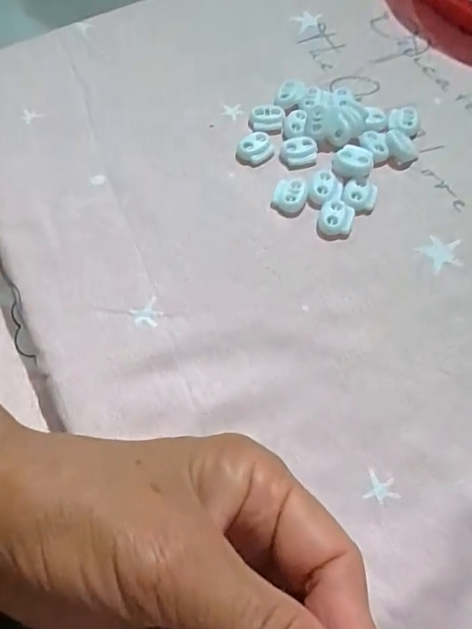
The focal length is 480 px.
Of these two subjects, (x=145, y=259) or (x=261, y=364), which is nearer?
(x=261, y=364)

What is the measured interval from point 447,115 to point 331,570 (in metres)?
0.27

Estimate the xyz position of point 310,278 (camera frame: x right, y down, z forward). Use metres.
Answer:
(0.039, -0.019, 0.251)

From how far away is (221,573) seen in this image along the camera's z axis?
0.12m

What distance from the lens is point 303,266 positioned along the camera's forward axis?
0.836ft

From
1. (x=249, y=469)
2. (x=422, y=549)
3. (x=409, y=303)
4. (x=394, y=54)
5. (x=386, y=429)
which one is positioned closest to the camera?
(x=249, y=469)

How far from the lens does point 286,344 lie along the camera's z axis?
23.3cm

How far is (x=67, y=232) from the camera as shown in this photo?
0.887 feet

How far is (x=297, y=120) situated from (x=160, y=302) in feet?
0.48

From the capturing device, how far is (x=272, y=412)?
8.54 inches

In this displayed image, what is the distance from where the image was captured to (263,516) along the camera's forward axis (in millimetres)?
149

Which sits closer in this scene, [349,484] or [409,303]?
[349,484]

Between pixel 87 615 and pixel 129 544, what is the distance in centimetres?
5.8

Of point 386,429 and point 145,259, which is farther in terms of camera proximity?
point 145,259

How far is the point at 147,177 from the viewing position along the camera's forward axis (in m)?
0.28

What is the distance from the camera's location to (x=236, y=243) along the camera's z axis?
0.854 ft

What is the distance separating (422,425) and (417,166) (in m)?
0.16

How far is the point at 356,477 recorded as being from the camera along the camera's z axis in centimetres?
20.5

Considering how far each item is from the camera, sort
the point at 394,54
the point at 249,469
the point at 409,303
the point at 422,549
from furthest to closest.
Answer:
1. the point at 394,54
2. the point at 409,303
3. the point at 422,549
4. the point at 249,469

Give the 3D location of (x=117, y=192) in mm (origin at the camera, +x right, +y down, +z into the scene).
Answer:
(-70, -72, 282)

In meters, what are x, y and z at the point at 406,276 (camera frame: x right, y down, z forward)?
(0.088, -0.020, 0.248)

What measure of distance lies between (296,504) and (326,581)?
0.02 metres

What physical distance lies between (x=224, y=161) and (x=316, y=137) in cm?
5.7
